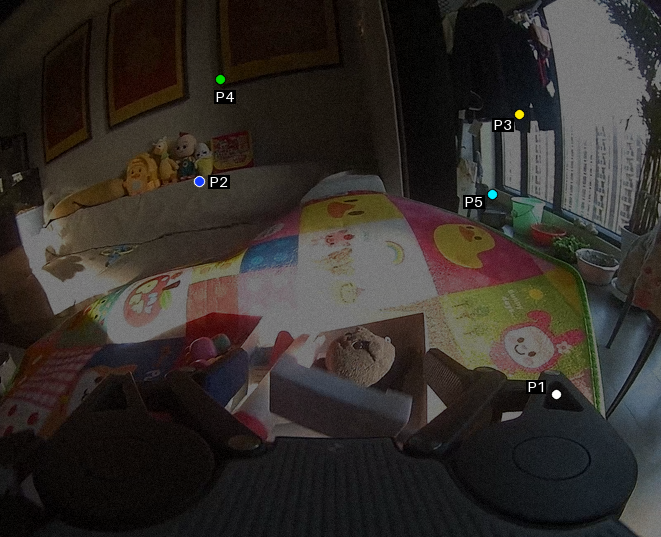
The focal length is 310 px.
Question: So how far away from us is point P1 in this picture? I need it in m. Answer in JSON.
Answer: {"estimate_m": 0.07}

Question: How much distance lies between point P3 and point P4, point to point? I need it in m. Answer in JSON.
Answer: {"estimate_m": 1.78}

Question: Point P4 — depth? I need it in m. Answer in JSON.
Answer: {"estimate_m": 1.40}

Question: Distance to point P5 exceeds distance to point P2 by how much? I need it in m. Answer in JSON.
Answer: {"estimate_m": 1.72}

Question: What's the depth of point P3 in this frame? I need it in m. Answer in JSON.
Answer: {"estimate_m": 1.42}

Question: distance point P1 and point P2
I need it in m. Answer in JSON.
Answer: {"estimate_m": 1.69}

